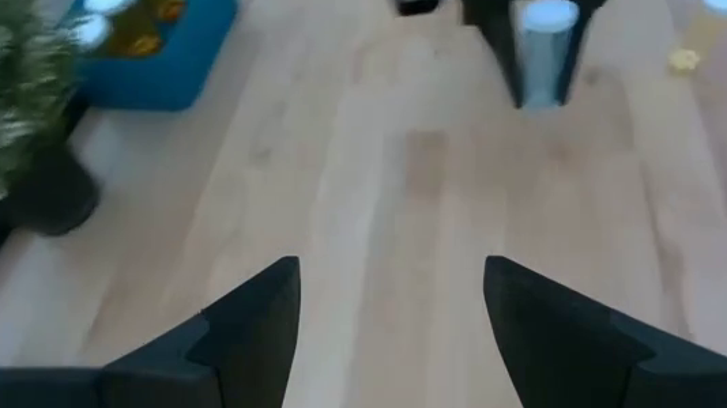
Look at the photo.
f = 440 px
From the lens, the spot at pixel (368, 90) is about 390 mm away.
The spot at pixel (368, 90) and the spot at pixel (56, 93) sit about 233 mm from each other.
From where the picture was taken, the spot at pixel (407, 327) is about 280 mm away.
